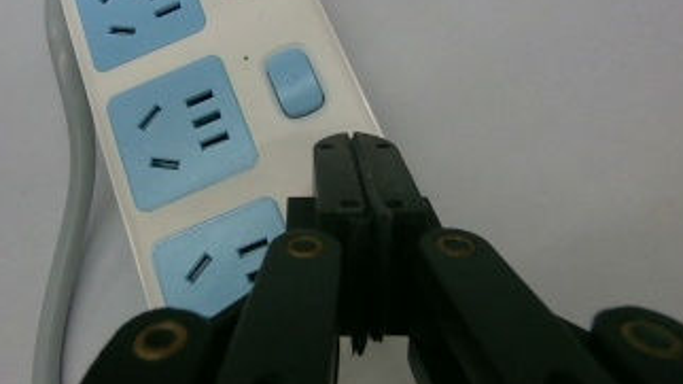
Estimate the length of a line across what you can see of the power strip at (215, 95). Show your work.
True size ≈ 7.0 cm
Opposite edges: (102, 144), (338, 43)
Size in pixels = √((338 − 102)² + (144 − 43)²) = 257 px
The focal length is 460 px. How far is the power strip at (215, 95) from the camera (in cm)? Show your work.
Distance from the camera = focal length × true size ÷ size in pixels = 460 × 7.0 ÷ 257 = 12.5 cm
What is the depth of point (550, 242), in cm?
13.6
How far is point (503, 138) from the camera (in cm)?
14.5
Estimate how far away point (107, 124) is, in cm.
12.6
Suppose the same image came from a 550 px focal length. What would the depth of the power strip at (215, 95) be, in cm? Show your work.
Distance from the camera = focal length × true size ÷ size in pixels = 550 × 7.0 ÷ 257 = 15.0 cm
